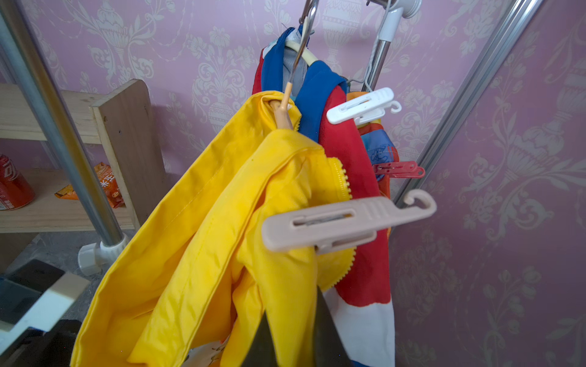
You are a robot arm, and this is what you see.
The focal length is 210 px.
The surface at (x=70, y=250) has a depth from the camera of 0.625 m.
From the look of it, the surface at (x=469, y=179) is 0.457 m from the camera.
The surface at (x=116, y=115) lies at roughly 0.382 m from the camera.
Comparing how far the surface at (x=110, y=99) and the surface at (x=54, y=276) are from the camera, the farther is the surface at (x=110, y=99).
In terms of distance to the camera, between the surface at (x=116, y=109) and the surface at (x=327, y=32) the larger belongs to the surface at (x=327, y=32).
